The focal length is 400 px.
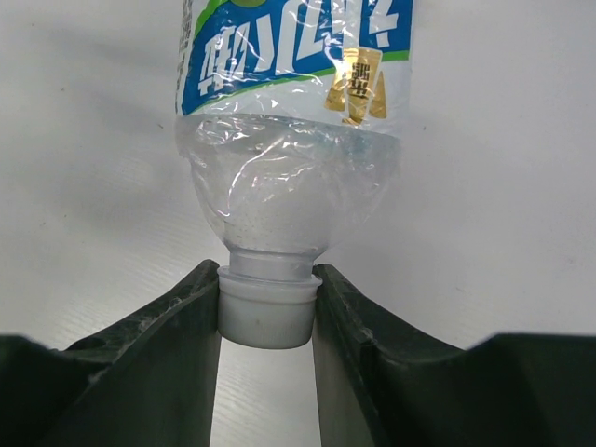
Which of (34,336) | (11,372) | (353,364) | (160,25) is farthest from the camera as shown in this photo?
(160,25)

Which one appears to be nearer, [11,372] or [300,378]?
[11,372]

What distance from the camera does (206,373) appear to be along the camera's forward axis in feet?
0.357

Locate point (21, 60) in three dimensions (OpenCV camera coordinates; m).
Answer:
(-0.235, -0.138, 0.324)

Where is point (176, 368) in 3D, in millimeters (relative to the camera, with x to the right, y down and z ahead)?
(-24, 28, 76)

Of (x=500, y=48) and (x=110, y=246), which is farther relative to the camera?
(x=500, y=48)

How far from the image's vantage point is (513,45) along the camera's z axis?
340 mm

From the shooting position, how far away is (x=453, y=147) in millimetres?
322

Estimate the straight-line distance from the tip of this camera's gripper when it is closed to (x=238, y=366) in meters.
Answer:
0.165

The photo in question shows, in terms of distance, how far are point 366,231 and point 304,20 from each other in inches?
8.95

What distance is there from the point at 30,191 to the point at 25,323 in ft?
0.336

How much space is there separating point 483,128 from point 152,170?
0.867 feet

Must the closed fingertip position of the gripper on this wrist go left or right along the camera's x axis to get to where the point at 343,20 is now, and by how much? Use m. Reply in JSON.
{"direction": "right", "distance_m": 0.022}

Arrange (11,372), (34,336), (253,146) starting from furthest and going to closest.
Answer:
(34,336) > (253,146) > (11,372)

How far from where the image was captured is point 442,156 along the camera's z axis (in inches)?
12.61

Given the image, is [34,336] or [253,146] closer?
[253,146]

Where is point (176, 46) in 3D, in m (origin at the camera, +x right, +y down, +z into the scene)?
(-0.103, -0.149, 0.330)

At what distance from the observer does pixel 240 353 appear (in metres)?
0.288

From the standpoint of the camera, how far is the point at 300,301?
114 mm

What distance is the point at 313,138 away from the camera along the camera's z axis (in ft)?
0.317

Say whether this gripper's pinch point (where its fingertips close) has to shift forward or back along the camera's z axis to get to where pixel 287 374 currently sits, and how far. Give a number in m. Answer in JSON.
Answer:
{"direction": "forward", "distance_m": 0.138}

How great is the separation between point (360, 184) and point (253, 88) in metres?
0.037

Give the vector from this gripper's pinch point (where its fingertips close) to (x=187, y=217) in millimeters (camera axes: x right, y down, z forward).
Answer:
(-73, -22, 156)

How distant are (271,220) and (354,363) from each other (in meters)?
0.044

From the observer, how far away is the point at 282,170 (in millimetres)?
99

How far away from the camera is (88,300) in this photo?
291 millimetres

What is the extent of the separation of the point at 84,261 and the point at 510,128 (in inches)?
13.70
